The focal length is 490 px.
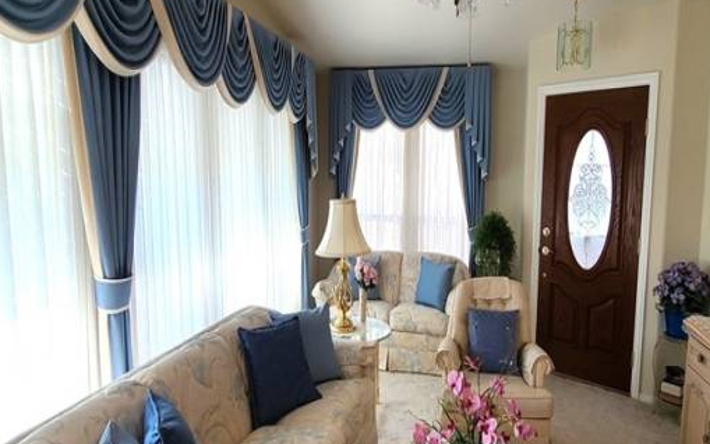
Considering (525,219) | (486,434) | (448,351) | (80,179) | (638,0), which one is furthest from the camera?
(525,219)

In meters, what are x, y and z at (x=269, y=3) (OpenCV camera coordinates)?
(-0.63, -1.65, 3.85)

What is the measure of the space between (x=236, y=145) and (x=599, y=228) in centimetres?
277

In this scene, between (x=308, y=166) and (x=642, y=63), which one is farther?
(x=308, y=166)

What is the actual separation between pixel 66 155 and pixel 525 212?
3.42 m

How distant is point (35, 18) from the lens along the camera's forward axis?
1.71 meters

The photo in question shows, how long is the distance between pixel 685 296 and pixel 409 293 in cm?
214

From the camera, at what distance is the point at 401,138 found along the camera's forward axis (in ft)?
16.6

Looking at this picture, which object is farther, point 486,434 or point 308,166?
point 308,166

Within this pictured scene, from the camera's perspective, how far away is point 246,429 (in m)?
2.16

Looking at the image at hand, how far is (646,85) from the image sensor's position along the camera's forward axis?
3.37 metres

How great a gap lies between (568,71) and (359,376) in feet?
9.33

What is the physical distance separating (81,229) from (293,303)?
2530mm

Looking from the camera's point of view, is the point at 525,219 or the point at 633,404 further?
the point at 525,219

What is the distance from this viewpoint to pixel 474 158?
476 cm

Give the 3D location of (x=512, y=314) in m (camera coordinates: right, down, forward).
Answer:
(0.96, 0.56, 2.87)

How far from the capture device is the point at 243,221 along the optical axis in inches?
140

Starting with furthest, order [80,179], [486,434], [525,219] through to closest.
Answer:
[525,219] → [80,179] → [486,434]

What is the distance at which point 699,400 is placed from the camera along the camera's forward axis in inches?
89.3

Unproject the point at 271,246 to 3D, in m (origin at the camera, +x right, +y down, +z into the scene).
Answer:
(-0.67, 0.21, 4.04)

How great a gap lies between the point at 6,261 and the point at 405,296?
10.2ft

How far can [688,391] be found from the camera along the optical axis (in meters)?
2.40

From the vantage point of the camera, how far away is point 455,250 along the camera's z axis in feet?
16.2
